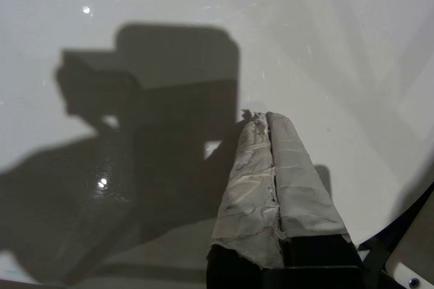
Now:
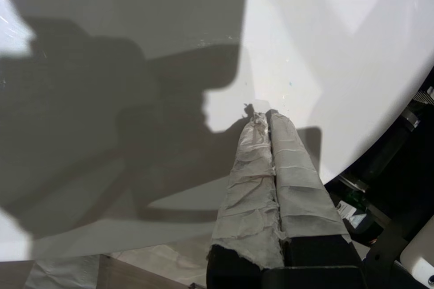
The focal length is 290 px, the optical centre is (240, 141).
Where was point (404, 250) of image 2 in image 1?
[388, 260]
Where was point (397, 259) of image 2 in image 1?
[383, 269]
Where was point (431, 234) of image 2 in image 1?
[406, 243]
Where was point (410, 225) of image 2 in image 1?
[391, 239]
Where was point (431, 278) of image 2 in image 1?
[411, 282]
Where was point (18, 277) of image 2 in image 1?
out of view
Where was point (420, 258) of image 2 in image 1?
[399, 264]
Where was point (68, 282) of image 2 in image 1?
out of view
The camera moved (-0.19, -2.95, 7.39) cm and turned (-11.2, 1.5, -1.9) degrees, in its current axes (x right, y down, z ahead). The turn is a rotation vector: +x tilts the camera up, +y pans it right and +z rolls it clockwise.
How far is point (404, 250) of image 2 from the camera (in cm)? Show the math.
In image 1: (388, 260)
Lens distortion: small
Corrected for the turn = (388, 260) rotated by (11.2, -1.5, 1.9) degrees = (367, 201)
Parallax in y = 201 - 250 = -49 px
Pixels from centre = 201 - 141 = 60 px
Depth = (focal length × move down - pixels from centre × move ahead) / parallax = (290 × (-2.95) - 60 × 7.39) / (-49) = (-855.5 - 443.4) / (-49) = -1298.9 / (-49) = 26.5 cm
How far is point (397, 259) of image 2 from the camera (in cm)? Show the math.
In image 1: (383, 269)
Lens distortion: small
Corrected for the turn = (383, 269) rotated by (11.2, -1.5, 1.9) degrees = (362, 209)
Parallax in y = 209 - 259 = -50 px
Pixels from centre = 209 - 141 = 68 px
Depth = (focal length × move down - pixels from centre × move ahead) / parallax = (290 × (-2.95) - 68 × 7.39) / (-50) = (-855.5 - 502.52) / (-50) = -1358.02 / (-50) = 27.2 cm
